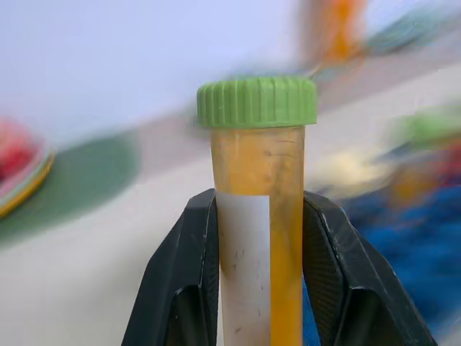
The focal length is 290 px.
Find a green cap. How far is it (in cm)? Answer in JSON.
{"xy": [253, 102], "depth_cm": 6.7}
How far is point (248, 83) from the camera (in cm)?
6.7
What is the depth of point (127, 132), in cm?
55.0
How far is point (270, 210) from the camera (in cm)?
7.5
